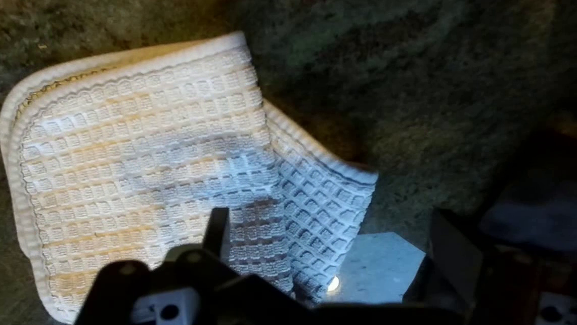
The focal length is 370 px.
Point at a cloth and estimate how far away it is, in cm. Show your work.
Location: (147, 172)
Opposite edges: (13, 212), (337, 157)
Size in the image = sqrt((337 - 13)^2 + (212 - 157)^2) = 329 px
Real size: about 25.1 cm
Depth = focal length * real size / size in the image = 370 * 25.1 / 329 = 28.2 cm
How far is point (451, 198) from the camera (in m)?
0.291
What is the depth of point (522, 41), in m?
0.247
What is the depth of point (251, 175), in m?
0.260
